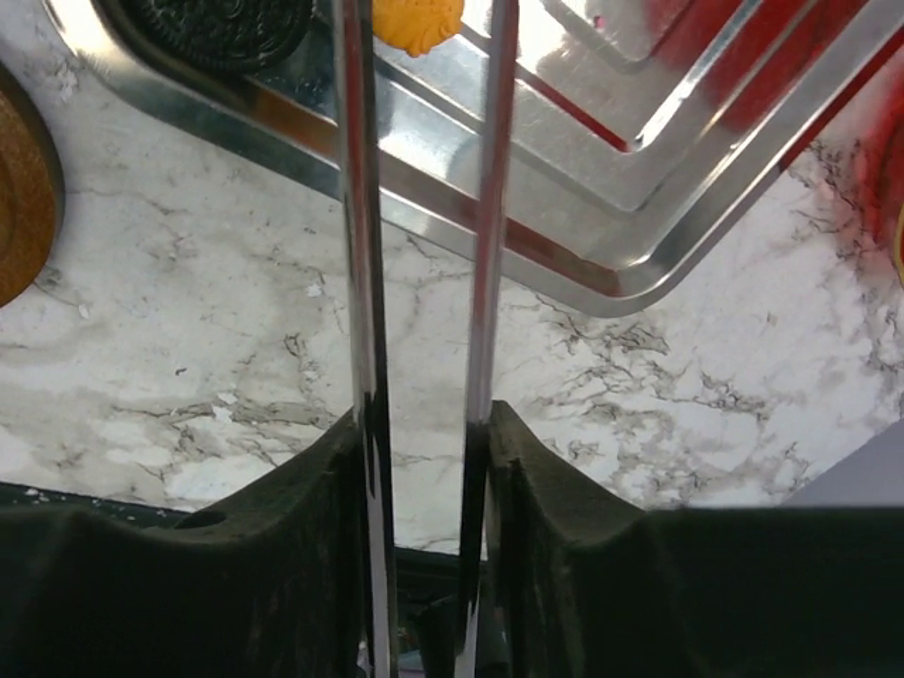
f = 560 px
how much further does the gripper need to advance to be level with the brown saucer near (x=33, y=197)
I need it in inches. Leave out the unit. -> 2.2
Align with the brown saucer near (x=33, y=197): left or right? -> left
